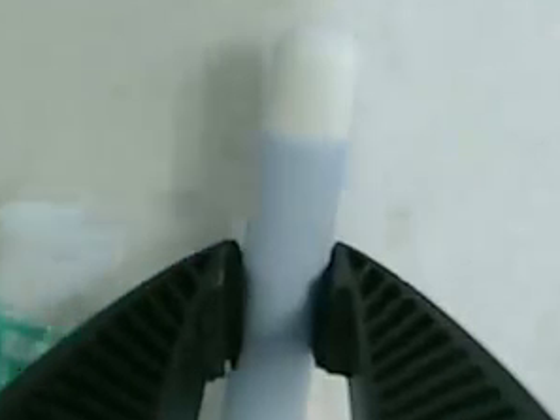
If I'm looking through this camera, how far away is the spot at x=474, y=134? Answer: about 14.8 centimeters
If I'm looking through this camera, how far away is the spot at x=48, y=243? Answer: about 14.7 centimeters
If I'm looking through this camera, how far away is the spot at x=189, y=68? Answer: about 14.7 centimeters
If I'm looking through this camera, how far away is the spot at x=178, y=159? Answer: about 15.1 centimeters
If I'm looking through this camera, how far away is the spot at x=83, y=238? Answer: about 15.1 centimeters
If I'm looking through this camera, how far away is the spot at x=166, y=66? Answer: about 14.6 centimeters
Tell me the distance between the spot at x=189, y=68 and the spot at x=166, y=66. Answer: about 0.4 centimeters
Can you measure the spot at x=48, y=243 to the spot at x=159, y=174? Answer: about 2.2 centimeters
